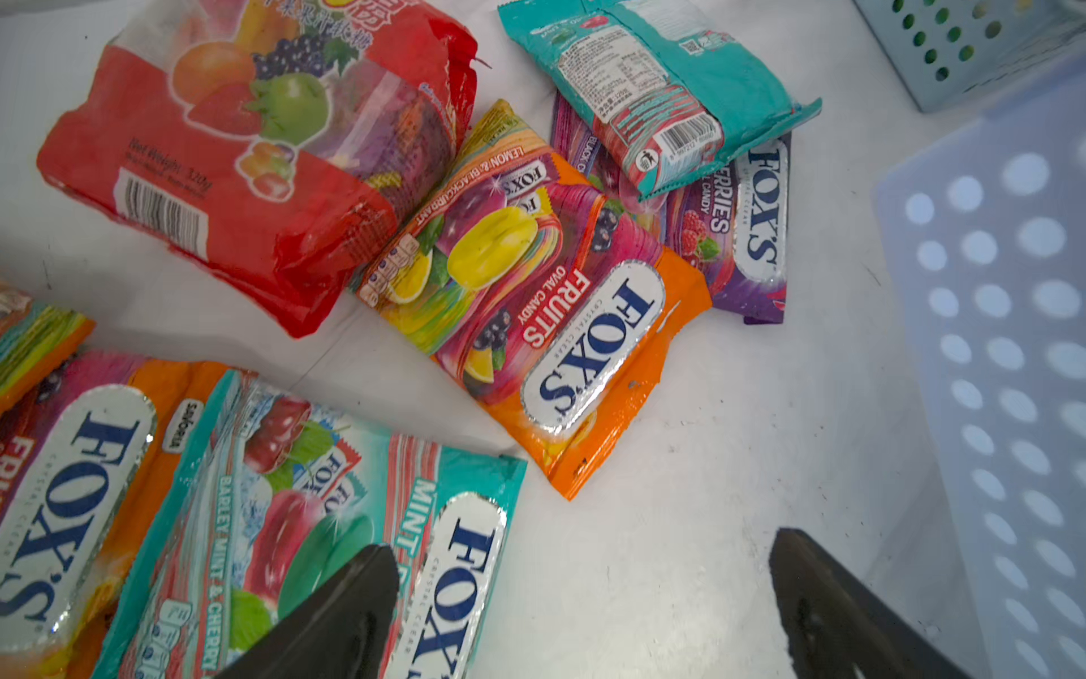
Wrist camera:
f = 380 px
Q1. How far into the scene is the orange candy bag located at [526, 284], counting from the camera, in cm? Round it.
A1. About 18 centimetres from the camera.

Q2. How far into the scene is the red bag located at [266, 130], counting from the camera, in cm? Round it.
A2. About 16 centimetres from the camera.

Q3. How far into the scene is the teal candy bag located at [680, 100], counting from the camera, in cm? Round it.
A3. About 19 centimetres from the camera.

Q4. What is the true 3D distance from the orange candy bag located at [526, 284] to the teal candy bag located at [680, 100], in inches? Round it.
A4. I'd say 4 inches.

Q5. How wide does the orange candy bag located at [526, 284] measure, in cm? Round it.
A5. Maybe 14 centimetres.

